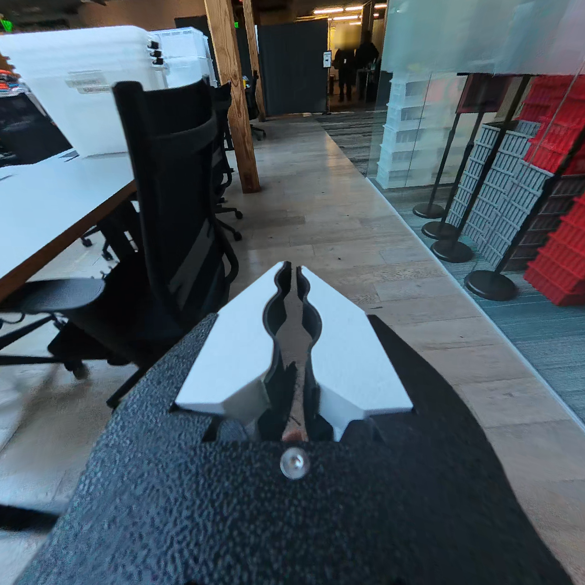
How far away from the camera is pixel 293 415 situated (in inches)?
38.18

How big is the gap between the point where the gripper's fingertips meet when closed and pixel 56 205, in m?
0.94

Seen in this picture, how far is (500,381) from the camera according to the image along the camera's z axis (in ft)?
3.33

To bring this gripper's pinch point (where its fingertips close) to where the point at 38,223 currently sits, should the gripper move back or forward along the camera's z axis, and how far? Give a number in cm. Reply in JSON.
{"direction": "forward", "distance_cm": 48.5}

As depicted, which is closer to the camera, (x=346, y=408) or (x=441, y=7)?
(x=346, y=408)

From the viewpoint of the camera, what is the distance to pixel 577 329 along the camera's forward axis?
1.18m

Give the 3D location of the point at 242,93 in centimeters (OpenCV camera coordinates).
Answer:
(-43.9, -175.9, 217.5)

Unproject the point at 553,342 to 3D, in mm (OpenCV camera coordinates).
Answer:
(1209, 231, 1136)

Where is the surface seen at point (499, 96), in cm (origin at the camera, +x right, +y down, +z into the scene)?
(113.6, -107.7, 134.6)

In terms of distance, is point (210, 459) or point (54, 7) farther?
point (54, 7)

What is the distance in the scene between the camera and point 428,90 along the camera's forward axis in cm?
199.5

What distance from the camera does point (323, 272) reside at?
1.62m

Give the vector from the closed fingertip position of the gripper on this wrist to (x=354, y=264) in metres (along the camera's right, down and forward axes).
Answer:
(0.419, -0.171, 1.507)

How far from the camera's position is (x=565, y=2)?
31.40 inches

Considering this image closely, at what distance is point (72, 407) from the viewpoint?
1058 millimetres

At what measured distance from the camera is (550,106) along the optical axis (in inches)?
45.70

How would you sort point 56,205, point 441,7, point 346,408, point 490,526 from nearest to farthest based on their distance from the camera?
point 490,526, point 346,408, point 56,205, point 441,7

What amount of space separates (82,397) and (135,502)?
144.8 centimetres

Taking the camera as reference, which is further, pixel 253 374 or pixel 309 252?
pixel 309 252

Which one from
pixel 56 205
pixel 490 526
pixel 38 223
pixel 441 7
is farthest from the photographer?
pixel 441 7

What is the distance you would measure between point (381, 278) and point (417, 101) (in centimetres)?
167.2

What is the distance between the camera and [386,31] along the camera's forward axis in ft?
6.63

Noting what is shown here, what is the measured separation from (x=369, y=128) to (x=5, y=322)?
5889 millimetres

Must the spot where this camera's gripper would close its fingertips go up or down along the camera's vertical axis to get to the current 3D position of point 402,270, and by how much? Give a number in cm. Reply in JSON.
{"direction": "up", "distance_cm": 12.7}

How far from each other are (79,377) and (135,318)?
0.75 m

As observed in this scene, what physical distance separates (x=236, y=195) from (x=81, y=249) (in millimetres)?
1516

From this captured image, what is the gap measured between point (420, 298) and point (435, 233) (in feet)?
2.37
